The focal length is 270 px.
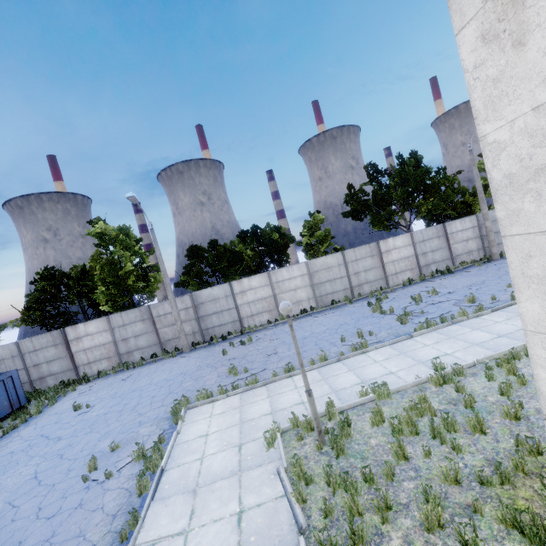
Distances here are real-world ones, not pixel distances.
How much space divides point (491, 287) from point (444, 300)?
2.68 m

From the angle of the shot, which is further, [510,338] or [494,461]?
[510,338]

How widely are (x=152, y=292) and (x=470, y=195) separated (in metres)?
30.7

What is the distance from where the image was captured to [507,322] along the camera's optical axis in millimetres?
10078

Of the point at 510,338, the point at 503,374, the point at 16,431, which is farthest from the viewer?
the point at 16,431

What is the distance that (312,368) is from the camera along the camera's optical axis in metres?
10.5

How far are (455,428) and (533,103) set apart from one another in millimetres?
5784

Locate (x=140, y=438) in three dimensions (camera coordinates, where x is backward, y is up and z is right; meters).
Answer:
(-8.88, -5.37, -4.32)

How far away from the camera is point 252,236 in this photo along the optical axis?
24.5 meters

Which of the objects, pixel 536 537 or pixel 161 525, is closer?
pixel 536 537

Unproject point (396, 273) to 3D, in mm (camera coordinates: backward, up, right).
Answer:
(-21281, -33, 9610)

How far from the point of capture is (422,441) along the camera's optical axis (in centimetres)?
570

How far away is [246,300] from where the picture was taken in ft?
65.5

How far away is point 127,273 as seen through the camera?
728 inches

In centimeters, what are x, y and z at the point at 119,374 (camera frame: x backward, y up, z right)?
(-1752, -649, -983)

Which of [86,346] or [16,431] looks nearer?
[16,431]

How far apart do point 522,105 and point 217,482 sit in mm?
8299

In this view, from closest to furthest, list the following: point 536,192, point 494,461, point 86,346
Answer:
point 536,192, point 494,461, point 86,346

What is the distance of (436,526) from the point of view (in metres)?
4.00

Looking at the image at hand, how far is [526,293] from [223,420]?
8.30m

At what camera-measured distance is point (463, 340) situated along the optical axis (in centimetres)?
955

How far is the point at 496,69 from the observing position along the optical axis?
3264 millimetres

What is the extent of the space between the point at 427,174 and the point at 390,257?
23.2ft
